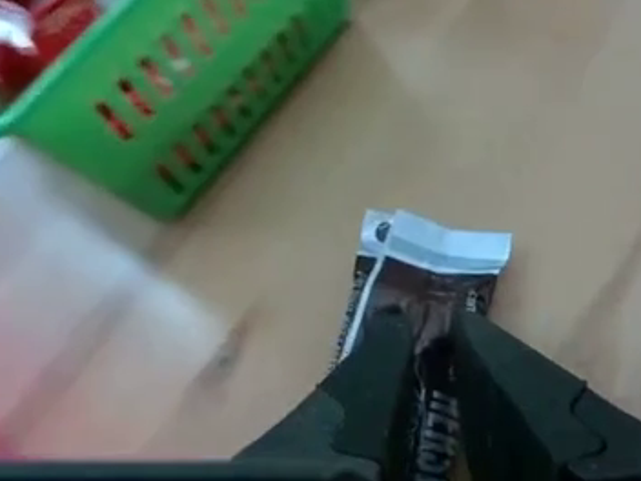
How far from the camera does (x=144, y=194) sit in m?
0.155

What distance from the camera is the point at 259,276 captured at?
148 millimetres

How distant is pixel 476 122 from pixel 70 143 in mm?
93

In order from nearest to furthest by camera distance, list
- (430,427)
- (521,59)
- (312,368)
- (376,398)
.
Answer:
(376,398) < (430,427) < (312,368) < (521,59)

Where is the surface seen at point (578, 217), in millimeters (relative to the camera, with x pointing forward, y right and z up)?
(119, 54, 5)

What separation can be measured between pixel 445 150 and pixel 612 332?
6.0cm

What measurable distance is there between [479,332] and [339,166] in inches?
2.92

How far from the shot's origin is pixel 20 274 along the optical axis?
0.189 m

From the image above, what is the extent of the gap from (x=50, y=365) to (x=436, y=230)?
0.355 feet

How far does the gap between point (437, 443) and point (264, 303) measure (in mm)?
58

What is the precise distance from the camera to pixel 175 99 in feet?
0.484

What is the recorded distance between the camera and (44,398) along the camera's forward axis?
157 millimetres

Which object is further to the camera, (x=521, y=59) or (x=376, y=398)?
(x=521, y=59)

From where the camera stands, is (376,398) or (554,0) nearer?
(376,398)

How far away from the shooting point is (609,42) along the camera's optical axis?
13.9cm

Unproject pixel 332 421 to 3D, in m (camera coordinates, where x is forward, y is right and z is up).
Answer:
(0.066, 0.001, -0.020)

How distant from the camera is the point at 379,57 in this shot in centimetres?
17.2

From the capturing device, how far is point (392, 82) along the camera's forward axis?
16.4 centimetres

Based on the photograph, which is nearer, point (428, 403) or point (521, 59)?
point (428, 403)

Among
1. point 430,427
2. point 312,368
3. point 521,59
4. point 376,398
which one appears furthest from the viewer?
point 521,59

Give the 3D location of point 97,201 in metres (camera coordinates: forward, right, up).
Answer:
(0.192, -0.069, 0.012)

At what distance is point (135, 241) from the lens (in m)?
0.174
